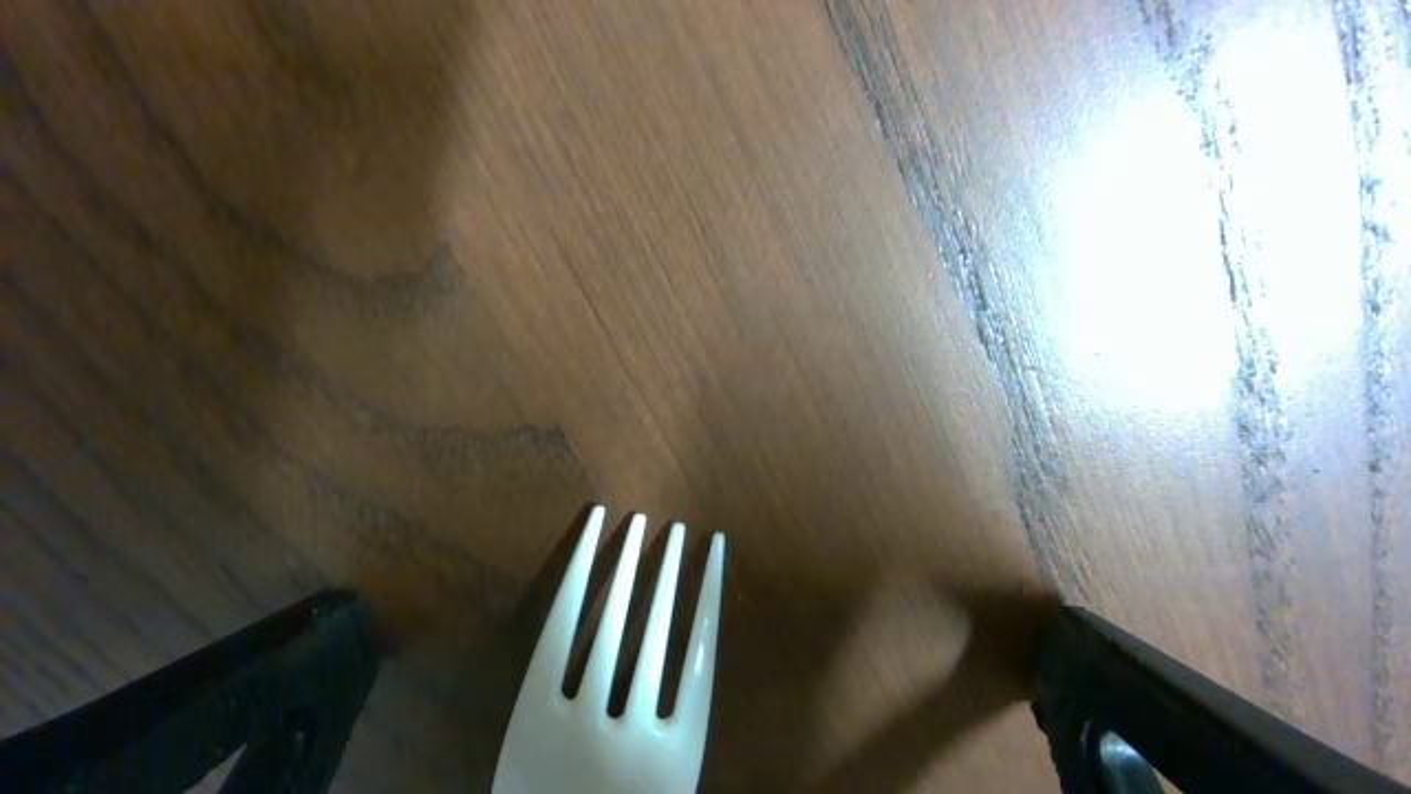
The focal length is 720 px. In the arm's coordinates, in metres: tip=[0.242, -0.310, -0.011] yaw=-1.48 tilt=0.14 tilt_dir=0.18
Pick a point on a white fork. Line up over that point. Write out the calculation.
White fork: at (585, 750)
Going straight down, the gripper lands at: (697, 656)
Offset right in the image ~ -0.015 m
Offset up in the image ~ -0.011 m
Image right, in the arm's axes = (cos(yaw), sin(yaw)) = (cos(-1.48), sin(-1.48)) = (0.091, -0.996)
Image up, in the arm's axes = (-sin(yaw), cos(yaw)) = (0.996, 0.091)
Move = offset right * image right + offset up * image up = -0.015 * (0.091, -0.996) + (-0.011) * (0.996, 0.091) = (-0.012, 0.014) m
Goal = tip + move = (0.242, -0.310) + (-0.012, 0.014) = (0.230, -0.296) m
Distance to move = sqrt((-0.012)**2 + 0.014**2) = 0.018 m
Already lined up (within 0.02 m)? 0.018 < 0.02, so yes
